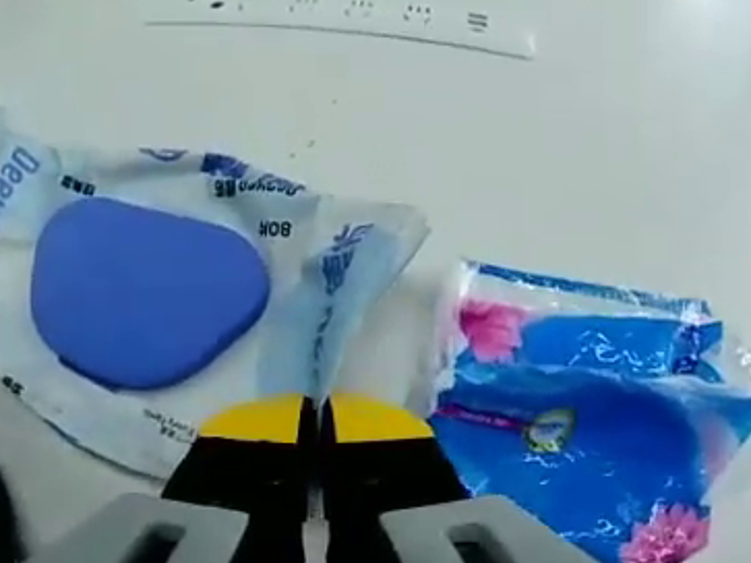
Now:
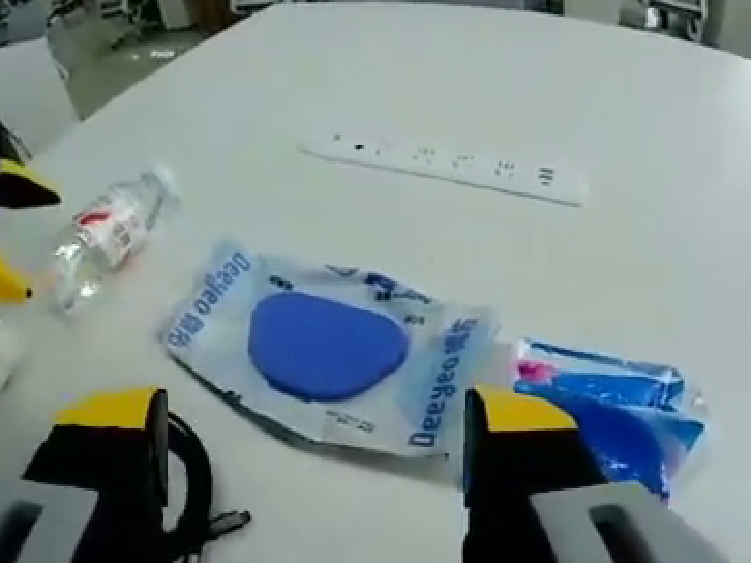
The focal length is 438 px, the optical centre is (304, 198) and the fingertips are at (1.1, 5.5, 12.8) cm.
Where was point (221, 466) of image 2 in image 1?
[24, 503]
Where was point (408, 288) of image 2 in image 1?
[264, 173]
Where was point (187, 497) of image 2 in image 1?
out of view
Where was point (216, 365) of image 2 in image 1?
out of view
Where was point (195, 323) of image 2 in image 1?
out of view
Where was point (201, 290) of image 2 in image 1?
out of view
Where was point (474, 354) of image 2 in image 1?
[366, 296]
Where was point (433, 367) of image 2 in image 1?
[309, 320]
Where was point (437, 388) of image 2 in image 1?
[317, 360]
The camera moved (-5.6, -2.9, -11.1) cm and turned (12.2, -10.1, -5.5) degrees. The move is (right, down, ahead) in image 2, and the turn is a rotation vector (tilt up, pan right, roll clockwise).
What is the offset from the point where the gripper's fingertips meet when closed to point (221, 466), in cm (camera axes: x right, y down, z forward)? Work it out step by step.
Match in image 1: (24, 503)
Lens distortion: too large to triangulate
Depth by eye ~ 22.3 cm
Right of the camera ~ -5.0 cm
Down from the camera ~ 16.1 cm
From the fingertips = (right, down, depth) - fingertips = (-5.0, 16.1, 22.3) - (1.1, 5.5, 12.8) = (-6.1, 10.6, 9.5) cm
Between the fingers? no
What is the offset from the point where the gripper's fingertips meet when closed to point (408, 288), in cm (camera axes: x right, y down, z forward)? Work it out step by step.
Match in image 1: (264, 173)
Lens distortion: small
Without the rotation = (264, 173) rotated by (-12.2, 10.1, 5.5) degrees = (340, 267)
Disparity in x = 340 - 408 = -68 px
Pixels from centre = 340 - 304 = 36 px
Depth = (focal length * move right - pixels from centre * move ahead) / disparity = (438 * (-5.6) - 36 * (-11.1)) / (-68) = (-2452.8 - (-399.6)) / (-68) = -2053.2 / (-68) = 30.2 cm
Right of the camera ~ 7.4 cm
Down from the camera ~ 6.5 cm
From the fingertips = (right, down, depth) - fingertips = (7.4, 6.5, 30.2) - (1.1, 5.5, 12.8) = (6.3, 1.0, 17.4) cm
Between the fingers? no
